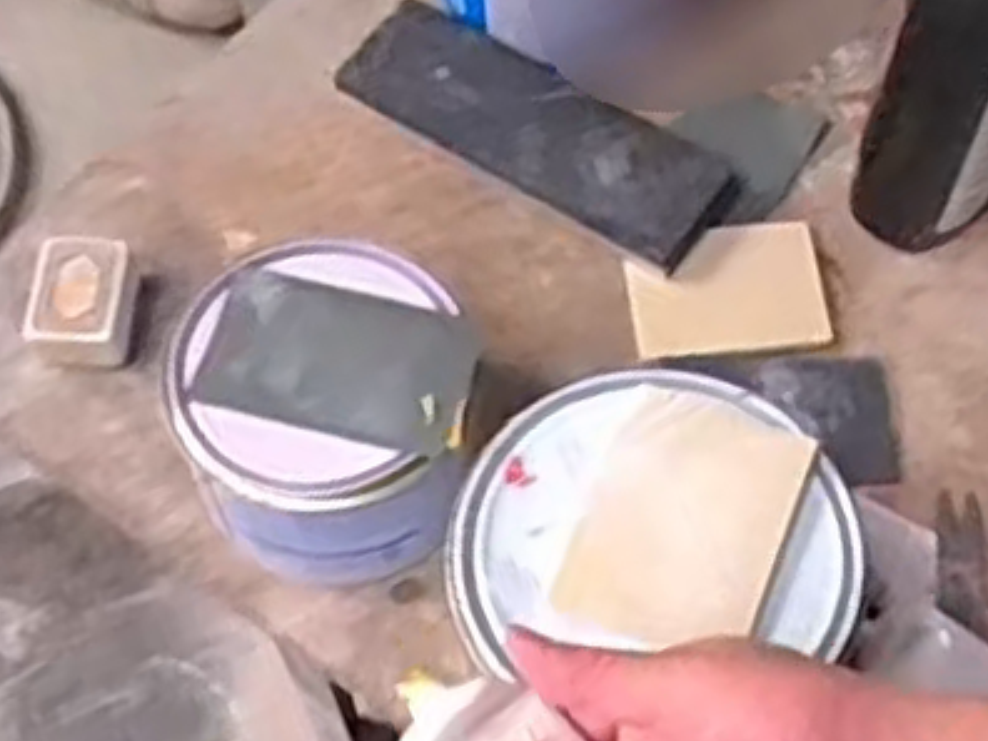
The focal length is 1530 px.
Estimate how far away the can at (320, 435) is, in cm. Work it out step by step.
Opposite edges: (325, 242), (325, 587)
Actual size: about 15.5 cm
Apparent size = 587 - 242 = 345 px
Depth = focal length * actual size / apparent size = 1530 * 15.5 / 345 = 68.7 cm
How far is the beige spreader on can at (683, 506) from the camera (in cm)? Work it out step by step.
Opposite edges: (730, 405), (637, 648)
Actual size: about 9.8 cm
Apparent size = sqrt((730 - 637)^2 + (648 - 405)^2) = 260 px
Depth = focal length * actual size / apparent size = 1530 * 9.8 / 260 = 57.7 cm
